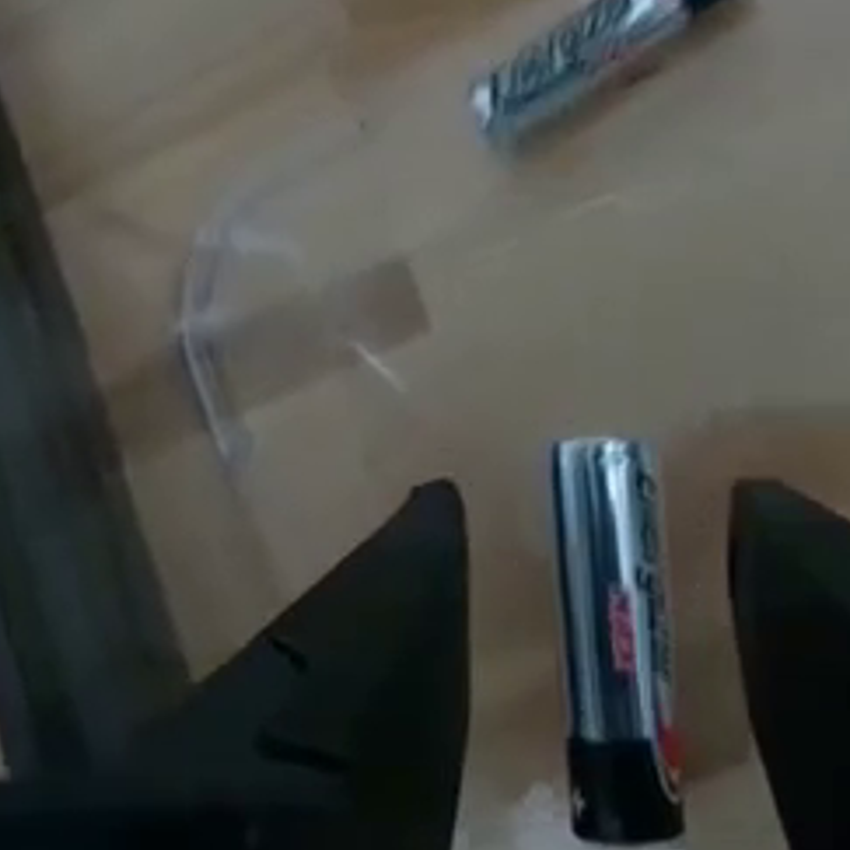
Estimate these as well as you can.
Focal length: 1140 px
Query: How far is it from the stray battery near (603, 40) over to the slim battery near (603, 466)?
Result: approximately 60 mm
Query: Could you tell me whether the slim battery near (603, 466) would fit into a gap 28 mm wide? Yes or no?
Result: yes
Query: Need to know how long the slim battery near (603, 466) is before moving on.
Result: approximately 49 mm
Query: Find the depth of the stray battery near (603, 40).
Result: approximately 158 mm
